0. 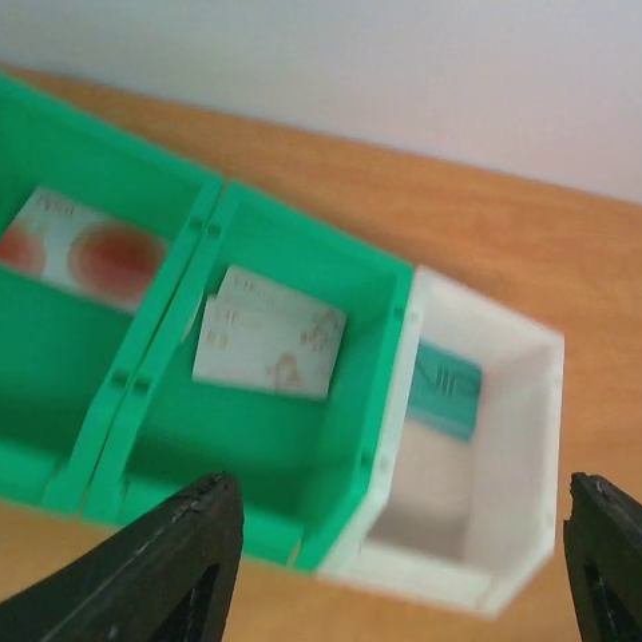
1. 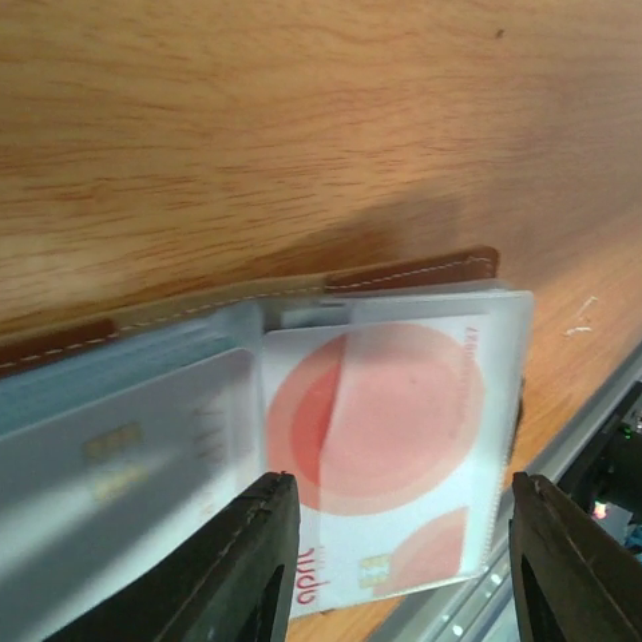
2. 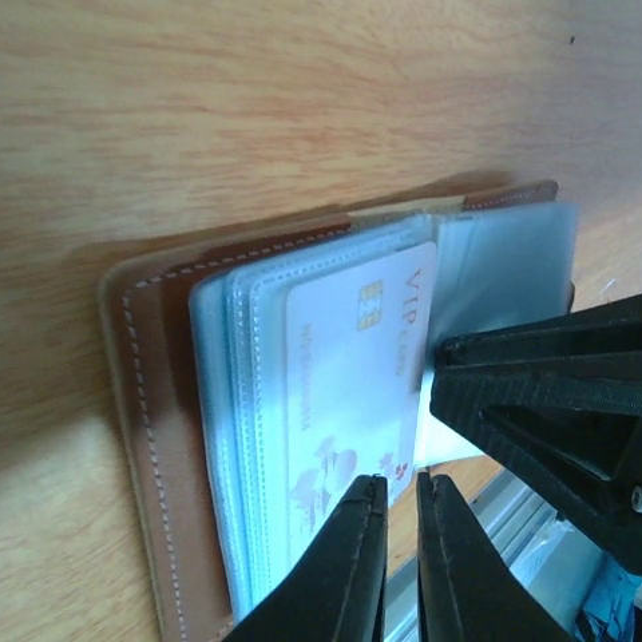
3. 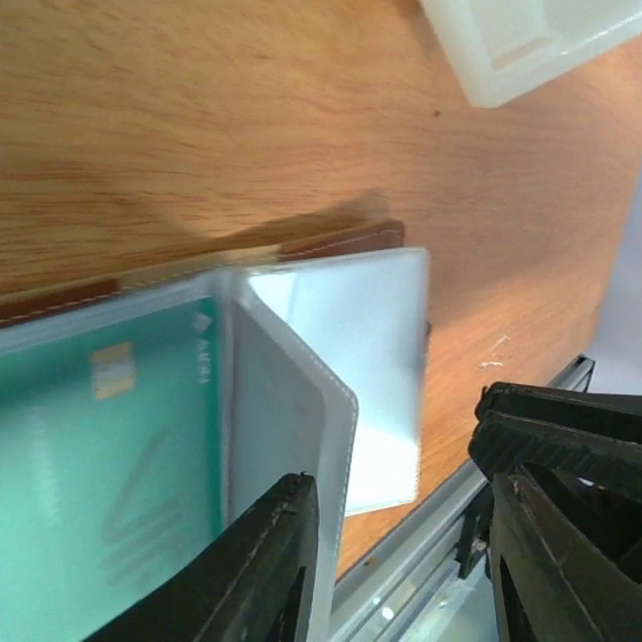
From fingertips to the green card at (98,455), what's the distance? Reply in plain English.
64 mm.
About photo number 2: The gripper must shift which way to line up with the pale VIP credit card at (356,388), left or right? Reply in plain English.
From what I can see, left.
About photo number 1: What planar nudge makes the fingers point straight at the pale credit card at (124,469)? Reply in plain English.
About 45 mm left and 13 mm up.
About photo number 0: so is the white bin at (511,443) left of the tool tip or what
No.
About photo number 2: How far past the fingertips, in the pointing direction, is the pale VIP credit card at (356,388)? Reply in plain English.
It's 41 mm.
